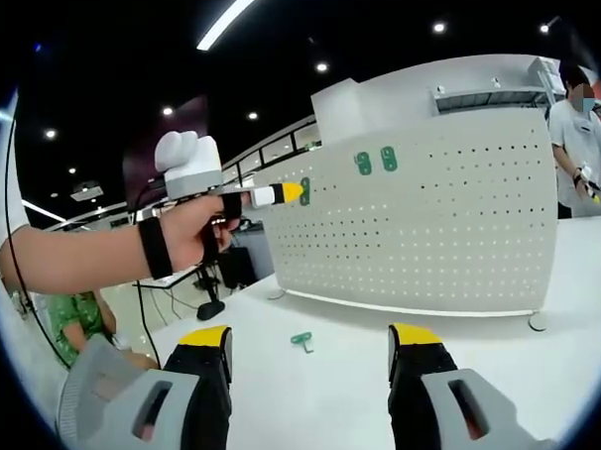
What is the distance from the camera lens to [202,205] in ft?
0.651

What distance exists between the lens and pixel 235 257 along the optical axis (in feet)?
8.679

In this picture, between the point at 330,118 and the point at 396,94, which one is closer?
the point at 396,94

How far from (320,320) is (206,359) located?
16.21 inches

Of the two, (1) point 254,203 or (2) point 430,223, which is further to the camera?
(2) point 430,223

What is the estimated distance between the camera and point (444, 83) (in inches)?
67.34

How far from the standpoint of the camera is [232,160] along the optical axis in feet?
17.602

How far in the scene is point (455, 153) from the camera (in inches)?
10.02

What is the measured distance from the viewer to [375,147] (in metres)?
0.347

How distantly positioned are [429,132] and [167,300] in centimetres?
355.6

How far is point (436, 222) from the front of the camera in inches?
12.02

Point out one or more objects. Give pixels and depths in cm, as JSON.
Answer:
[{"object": "spare green hook", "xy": [303, 340], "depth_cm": 37.0}]

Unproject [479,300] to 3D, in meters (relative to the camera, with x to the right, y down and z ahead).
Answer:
(0.333, 0.141, 0.265)

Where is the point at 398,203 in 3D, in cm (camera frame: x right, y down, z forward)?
(17.5, -3.9, 34.7)

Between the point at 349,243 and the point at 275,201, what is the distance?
0.235 m

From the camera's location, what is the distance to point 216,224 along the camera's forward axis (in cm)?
23.1

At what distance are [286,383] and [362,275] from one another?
10.76 inches

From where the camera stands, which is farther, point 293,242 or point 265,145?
point 265,145
